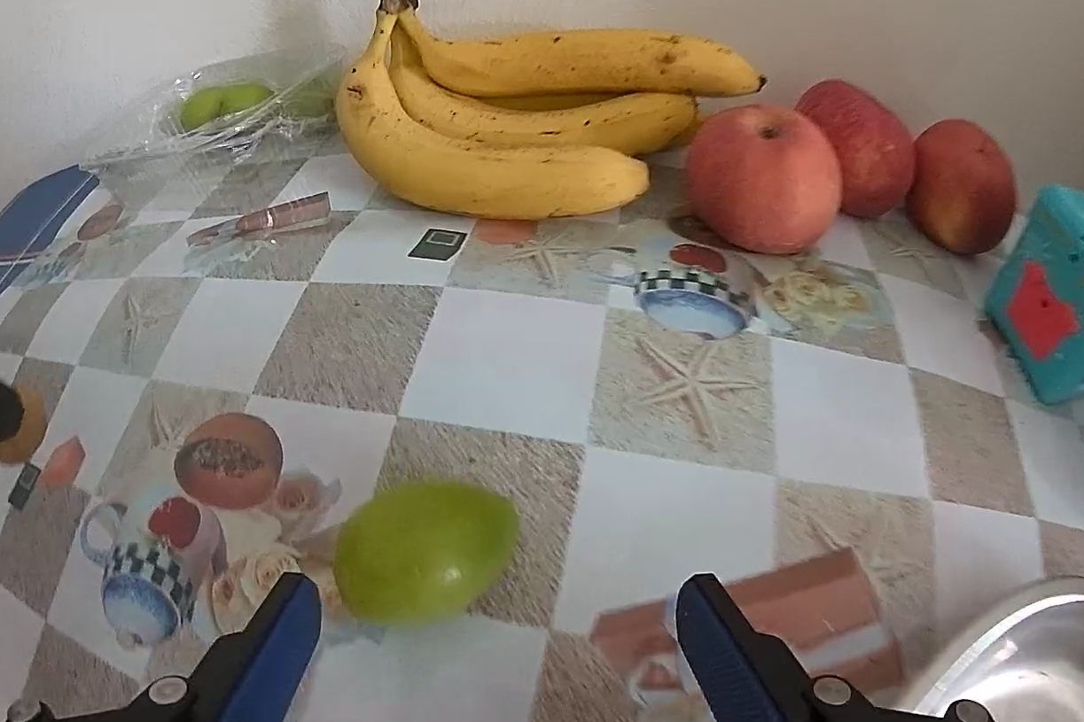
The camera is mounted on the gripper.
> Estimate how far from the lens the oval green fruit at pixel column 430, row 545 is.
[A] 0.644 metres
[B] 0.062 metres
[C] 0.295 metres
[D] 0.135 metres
D
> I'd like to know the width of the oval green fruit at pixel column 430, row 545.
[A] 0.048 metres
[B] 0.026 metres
A
